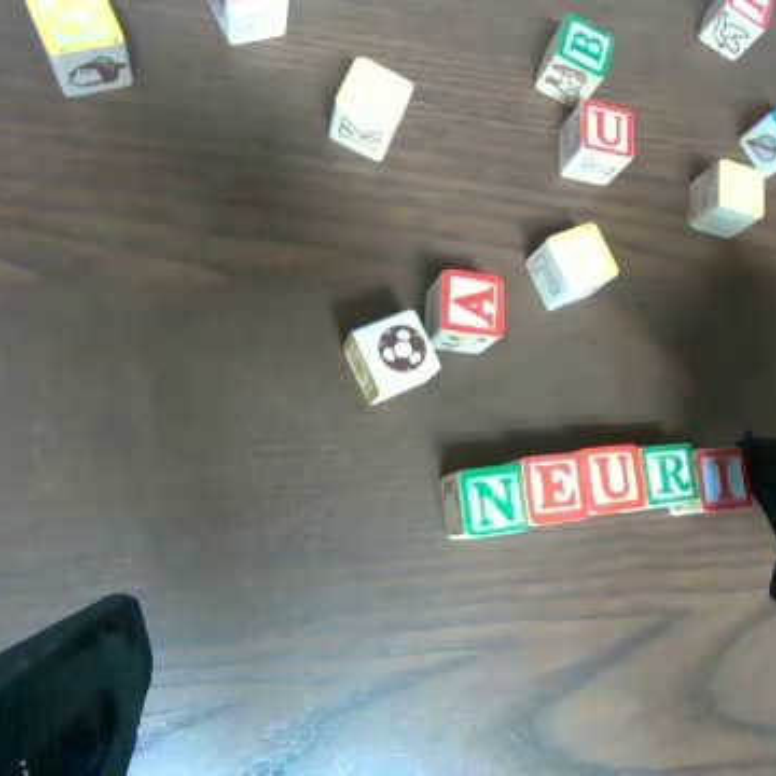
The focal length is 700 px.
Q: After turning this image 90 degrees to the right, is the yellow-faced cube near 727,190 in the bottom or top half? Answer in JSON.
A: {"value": "bottom"}
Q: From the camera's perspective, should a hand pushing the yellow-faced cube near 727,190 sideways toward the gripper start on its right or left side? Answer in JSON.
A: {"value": "right"}
